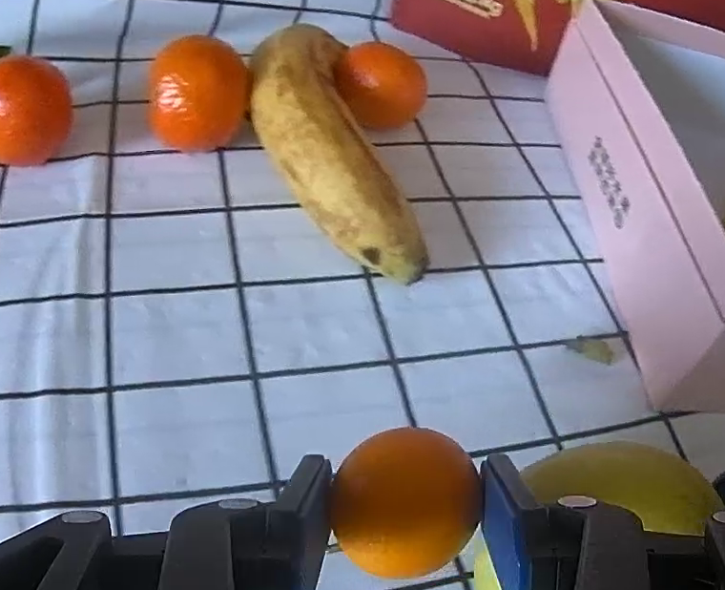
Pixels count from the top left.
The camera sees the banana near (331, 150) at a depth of 0.255 m.
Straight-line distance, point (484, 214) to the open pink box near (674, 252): 0.088 m.
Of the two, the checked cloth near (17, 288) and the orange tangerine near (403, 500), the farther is the checked cloth.
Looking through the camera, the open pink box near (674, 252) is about 0.237 m away.
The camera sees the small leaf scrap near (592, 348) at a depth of 0.255 m.
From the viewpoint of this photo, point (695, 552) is 0.087 m away.
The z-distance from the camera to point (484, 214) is 0.300 m.
